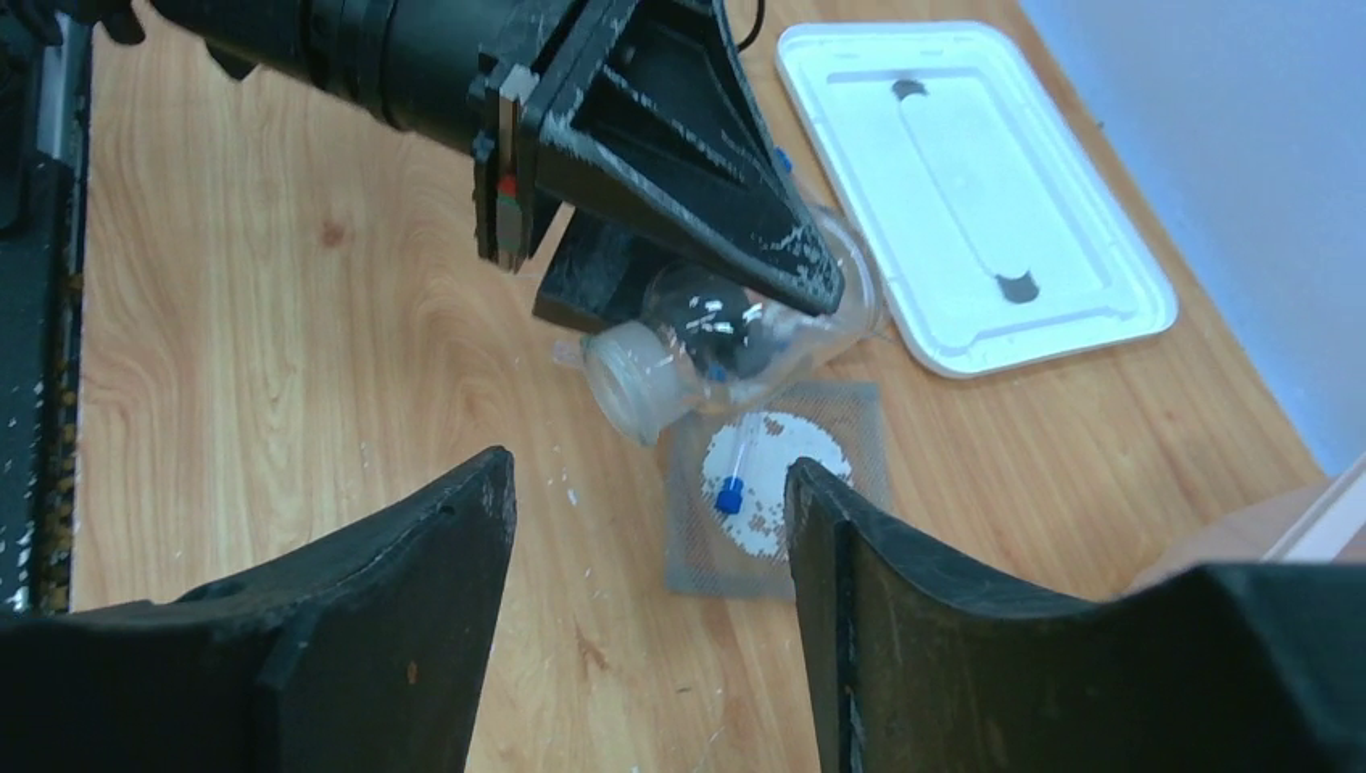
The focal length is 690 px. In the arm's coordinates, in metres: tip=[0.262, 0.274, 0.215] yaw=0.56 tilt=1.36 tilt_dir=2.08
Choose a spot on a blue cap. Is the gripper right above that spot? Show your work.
Blue cap: at (732, 487)
Spot straight below the gripper: (566, 611)
Offset right in the picture ~ 0.079 m
Offset up in the picture ~ 0.062 m
Picture right, in the arm's axes = (cos(yaw), sin(yaw)) = (cos(0.56), sin(0.56)) = (0.847, 0.531)
Picture up, in the arm's axes = (-sin(yaw), cos(yaw)) = (-0.531, 0.847)
Move = offset right * picture right + offset up * picture up = 0.079 * (0.847, 0.531) + 0.062 * (-0.531, 0.847) = (0.034, 0.094) m
Target = tip + move = (0.262, 0.274) + (0.034, 0.094) = (0.296, 0.368) m
Length of the move = sqrt(0.034**2 + 0.094**2) = 0.100 m
Lined up (within 0.02 m)? 0.100 >= 0.02, so no
